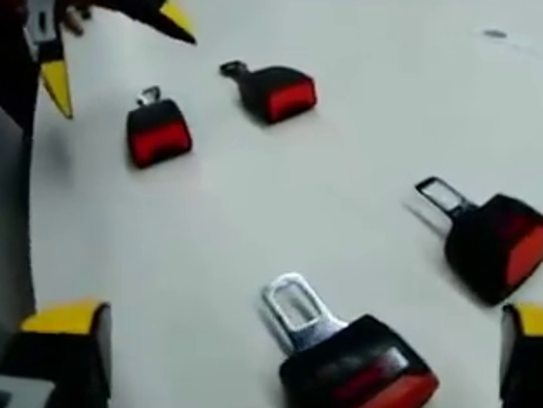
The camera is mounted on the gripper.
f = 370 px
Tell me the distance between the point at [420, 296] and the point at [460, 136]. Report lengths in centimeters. 15.2 cm
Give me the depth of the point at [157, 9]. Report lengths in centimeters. 27.4 cm
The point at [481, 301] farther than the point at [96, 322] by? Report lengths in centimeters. 5.3 cm
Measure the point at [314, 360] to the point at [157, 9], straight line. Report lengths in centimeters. 29.2 cm
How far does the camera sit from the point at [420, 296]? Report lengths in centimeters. 16.8 cm
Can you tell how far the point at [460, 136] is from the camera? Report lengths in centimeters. 25.7 cm
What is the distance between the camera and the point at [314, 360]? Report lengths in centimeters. 12.6 cm
